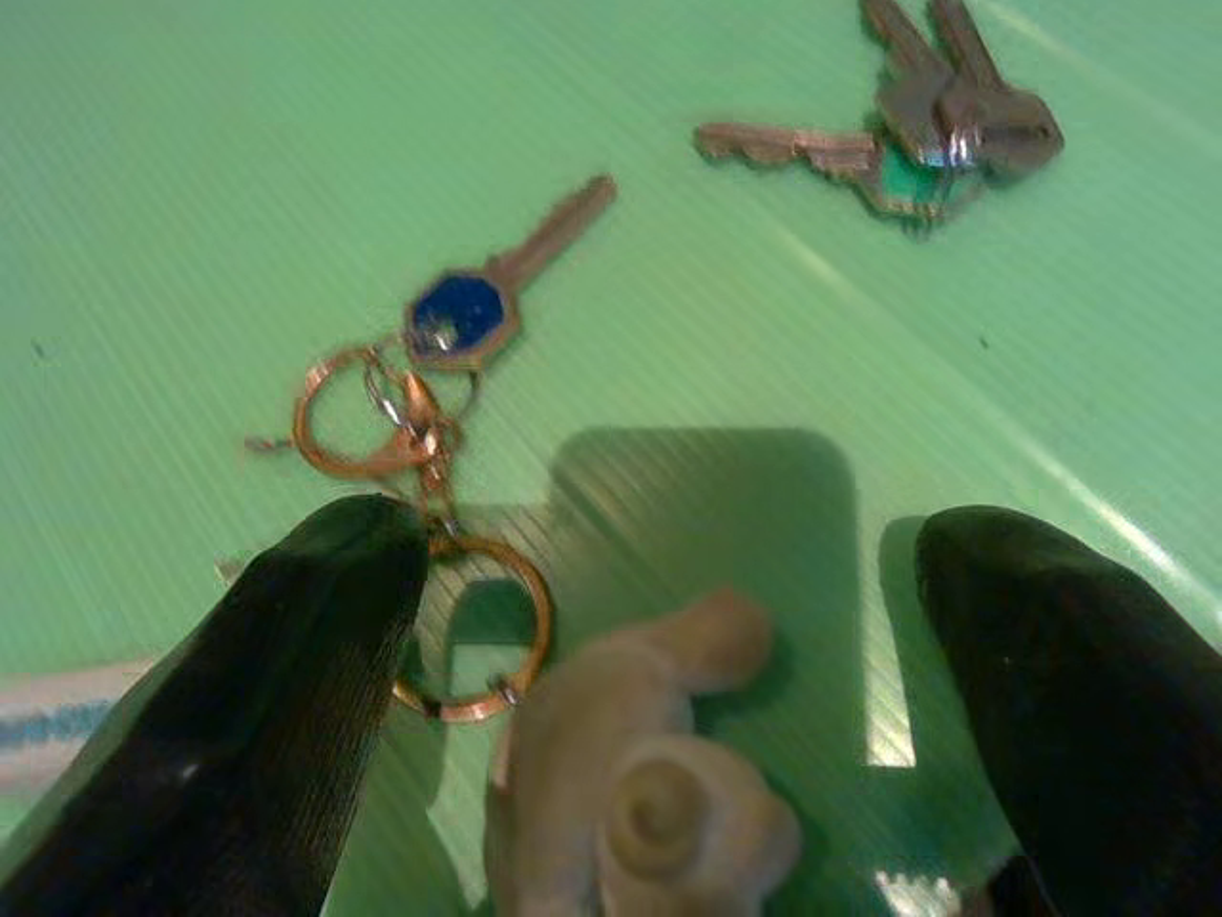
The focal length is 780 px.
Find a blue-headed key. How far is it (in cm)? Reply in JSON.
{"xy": [461, 323], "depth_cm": 12.7}
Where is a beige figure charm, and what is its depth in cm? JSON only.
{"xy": [621, 812], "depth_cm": 8.4}
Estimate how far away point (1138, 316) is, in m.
0.12
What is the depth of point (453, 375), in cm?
13.0
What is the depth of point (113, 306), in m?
0.15
